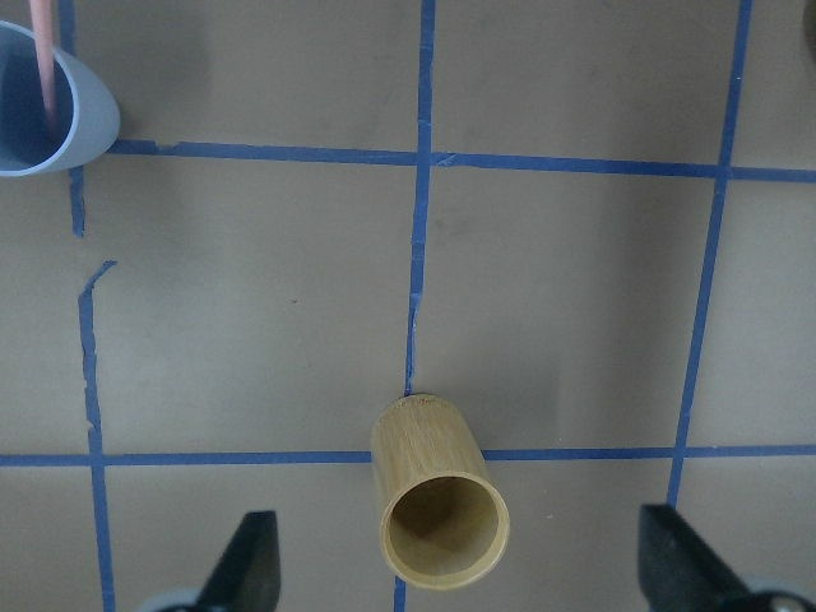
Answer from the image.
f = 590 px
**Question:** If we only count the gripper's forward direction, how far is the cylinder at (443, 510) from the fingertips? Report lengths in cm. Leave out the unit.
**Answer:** 26.1

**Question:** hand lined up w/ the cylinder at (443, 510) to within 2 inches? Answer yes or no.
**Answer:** No.

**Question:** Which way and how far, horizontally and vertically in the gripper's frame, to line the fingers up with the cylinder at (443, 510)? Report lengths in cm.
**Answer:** 1.0 right; 11.5 down

